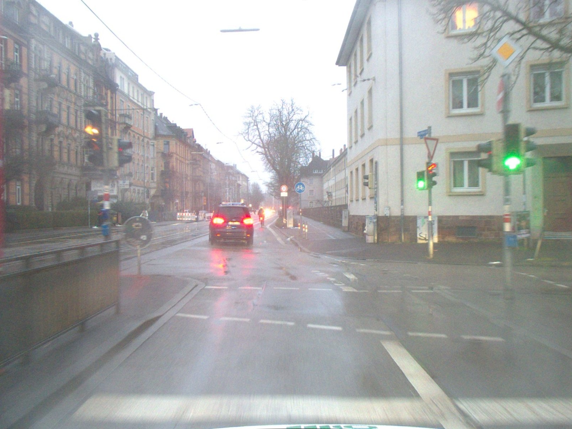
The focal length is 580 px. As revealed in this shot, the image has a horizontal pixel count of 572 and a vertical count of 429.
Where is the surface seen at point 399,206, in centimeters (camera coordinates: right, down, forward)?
(466, -32, 2356)

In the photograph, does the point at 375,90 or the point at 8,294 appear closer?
the point at 8,294

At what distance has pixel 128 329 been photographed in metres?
7.11

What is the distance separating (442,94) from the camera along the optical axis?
75.2 ft

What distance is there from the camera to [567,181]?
21.7m

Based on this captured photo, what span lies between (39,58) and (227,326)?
4.20 meters

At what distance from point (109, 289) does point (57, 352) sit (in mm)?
1786

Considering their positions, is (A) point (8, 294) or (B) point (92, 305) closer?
(A) point (8, 294)

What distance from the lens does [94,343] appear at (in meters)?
6.22

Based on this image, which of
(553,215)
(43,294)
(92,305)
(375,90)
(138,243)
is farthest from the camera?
(375,90)

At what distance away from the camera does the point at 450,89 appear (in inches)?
900

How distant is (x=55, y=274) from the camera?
592 centimetres

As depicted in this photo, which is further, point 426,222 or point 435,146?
point 426,222

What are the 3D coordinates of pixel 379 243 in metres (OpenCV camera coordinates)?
(3.84, 1.13, 23.52)

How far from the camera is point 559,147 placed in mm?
21333

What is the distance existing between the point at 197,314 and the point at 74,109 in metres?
57.5

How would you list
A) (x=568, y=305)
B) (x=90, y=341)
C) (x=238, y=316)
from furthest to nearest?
(x=568, y=305), (x=238, y=316), (x=90, y=341)

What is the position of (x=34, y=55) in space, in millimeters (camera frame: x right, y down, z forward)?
(-2171, -1307, 5033)

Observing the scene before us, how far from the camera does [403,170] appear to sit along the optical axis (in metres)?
23.4

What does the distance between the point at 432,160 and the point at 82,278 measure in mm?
14178

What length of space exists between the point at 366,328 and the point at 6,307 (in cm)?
474

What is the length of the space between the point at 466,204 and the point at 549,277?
32.9 ft

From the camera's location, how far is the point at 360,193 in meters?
30.4
